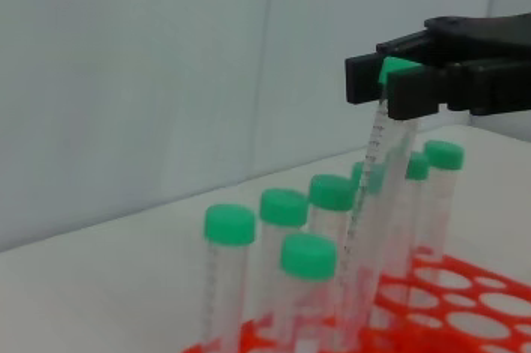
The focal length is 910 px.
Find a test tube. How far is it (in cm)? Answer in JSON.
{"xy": [229, 224], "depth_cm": 36.7}
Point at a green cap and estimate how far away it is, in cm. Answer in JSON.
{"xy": [310, 254], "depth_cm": 34.4}
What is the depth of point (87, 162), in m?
0.625
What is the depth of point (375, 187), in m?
0.396
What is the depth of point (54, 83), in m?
0.585
